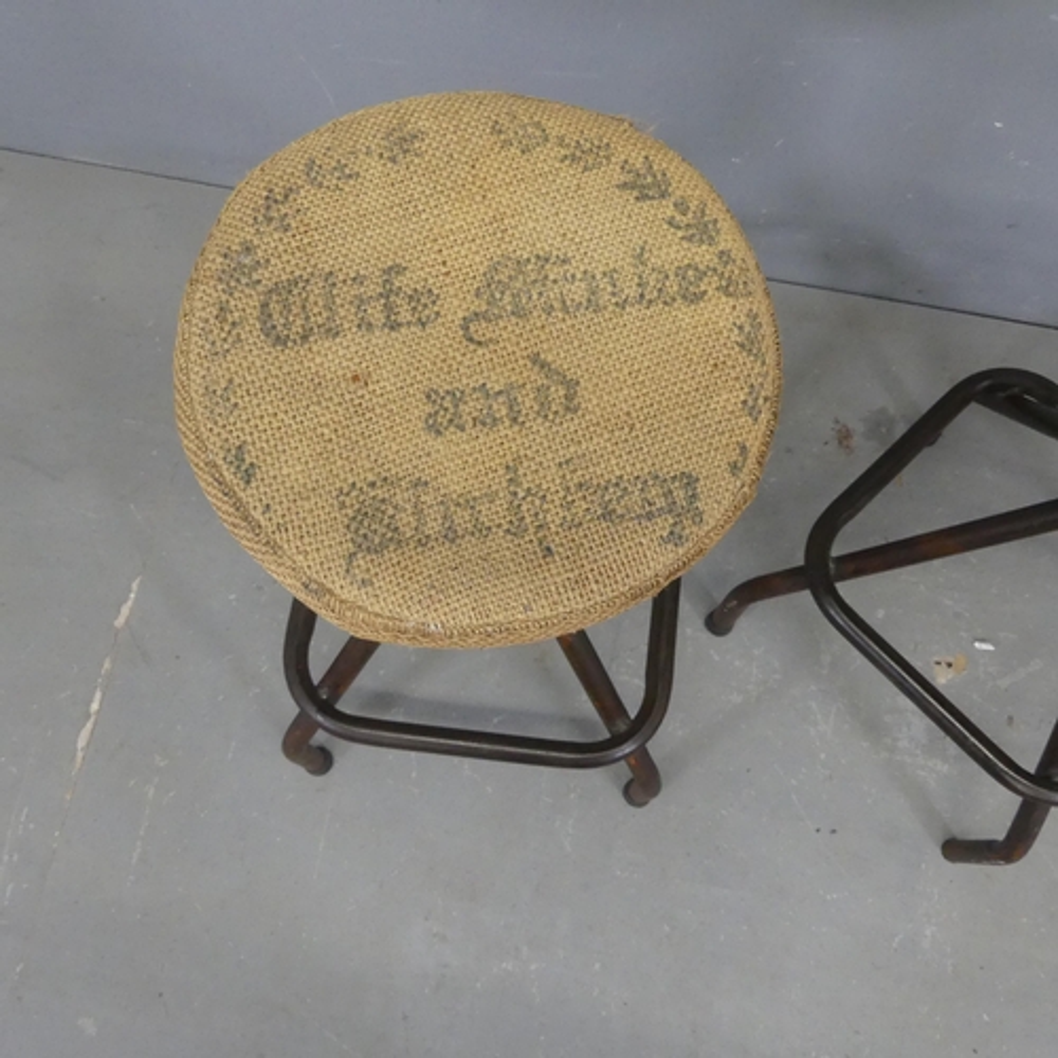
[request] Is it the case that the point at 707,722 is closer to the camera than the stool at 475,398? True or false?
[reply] false
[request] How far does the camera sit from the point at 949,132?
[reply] 129.8 centimeters
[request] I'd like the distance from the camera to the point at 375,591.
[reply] 92.1 centimeters
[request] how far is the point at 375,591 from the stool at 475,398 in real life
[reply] 14.1 centimeters
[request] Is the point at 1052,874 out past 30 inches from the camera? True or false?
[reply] true
